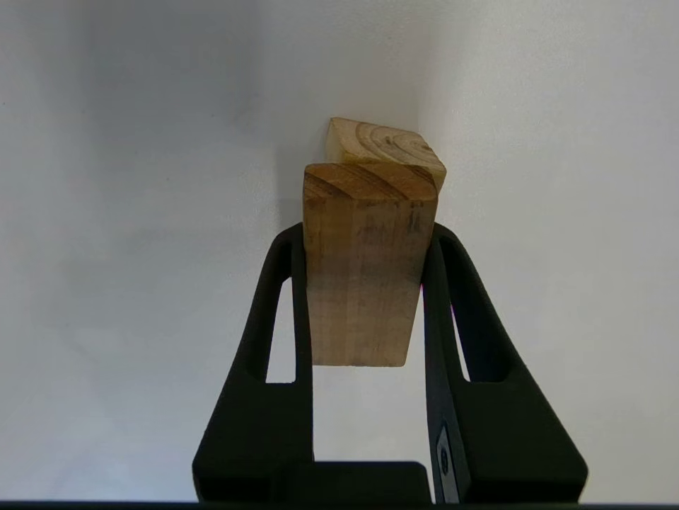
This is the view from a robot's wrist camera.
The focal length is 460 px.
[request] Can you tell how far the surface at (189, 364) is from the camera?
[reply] 210 mm
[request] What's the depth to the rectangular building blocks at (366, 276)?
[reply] 127 mm
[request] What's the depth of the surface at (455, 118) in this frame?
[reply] 160 mm
